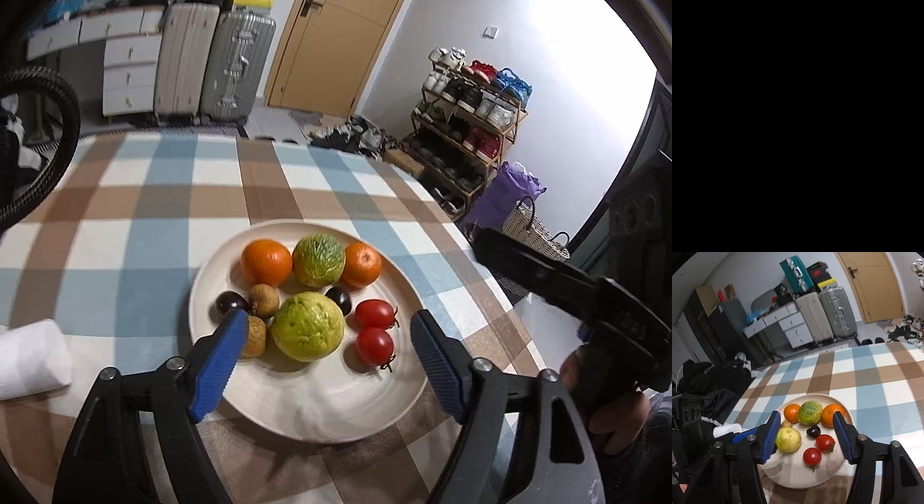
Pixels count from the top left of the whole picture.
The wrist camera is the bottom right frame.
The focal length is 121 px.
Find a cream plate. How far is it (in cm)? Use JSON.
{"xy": [793, 476], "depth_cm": 16.9}
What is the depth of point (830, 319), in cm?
150.3
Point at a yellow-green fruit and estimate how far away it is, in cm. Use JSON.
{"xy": [788, 440], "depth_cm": 19.5}
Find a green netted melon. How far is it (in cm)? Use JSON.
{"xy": [810, 413], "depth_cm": 22.2}
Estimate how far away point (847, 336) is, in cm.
163.7
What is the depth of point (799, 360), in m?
0.524
